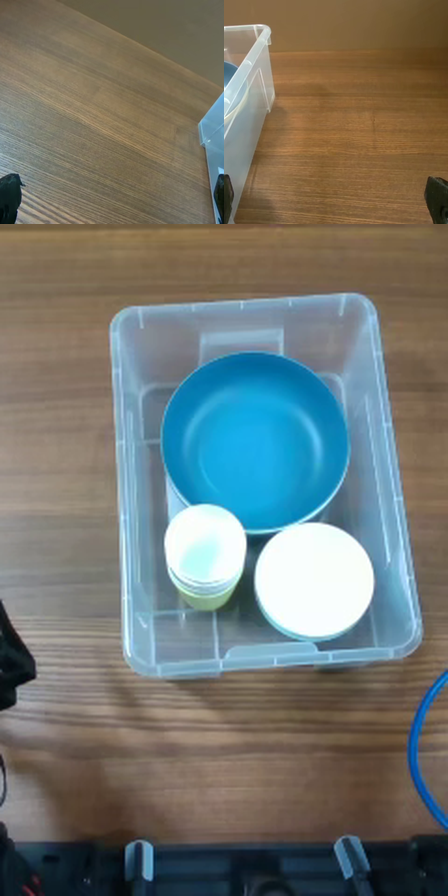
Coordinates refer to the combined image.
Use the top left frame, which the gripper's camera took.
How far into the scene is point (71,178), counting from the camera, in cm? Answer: The camera is separated from point (71,178) by 24 cm.
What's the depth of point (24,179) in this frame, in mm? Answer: Looking through the camera, point (24,179) is about 220 mm away.
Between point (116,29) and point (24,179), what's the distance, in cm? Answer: Between point (116,29) and point (24,179), the distance is 49 cm.
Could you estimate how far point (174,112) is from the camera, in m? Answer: Seen from the camera, point (174,112) lies at a depth of 0.41 m.
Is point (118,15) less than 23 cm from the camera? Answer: no
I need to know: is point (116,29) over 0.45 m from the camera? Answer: yes
